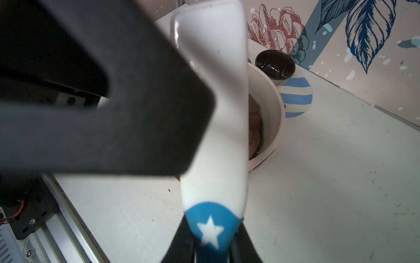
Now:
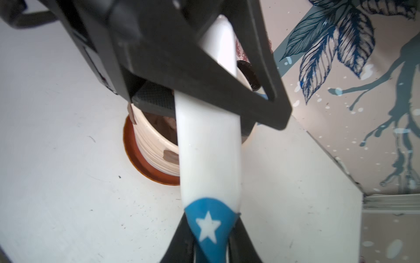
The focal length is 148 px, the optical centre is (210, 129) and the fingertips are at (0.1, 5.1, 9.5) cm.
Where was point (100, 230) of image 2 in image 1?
[161, 237]
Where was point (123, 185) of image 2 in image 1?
[172, 197]
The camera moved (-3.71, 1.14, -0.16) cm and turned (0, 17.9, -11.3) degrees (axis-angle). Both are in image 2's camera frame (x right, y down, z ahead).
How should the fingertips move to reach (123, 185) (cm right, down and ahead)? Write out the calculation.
Match in image 1: (172, 197)
Lens distortion: small, but non-square pixels can throw off triangulation
Estimated depth ≈ 28.3 cm
Right of the camera ≈ -16.9 cm
Down from the camera ≈ 10.0 cm
From the fingertips = (right, down, depth) - fingertips = (-16.9, 10.0, 28.3) - (0.1, 5.1, 9.5) = (-17.0, 4.9, 18.8) cm
If I closed now, would that point be between the fingertips? no
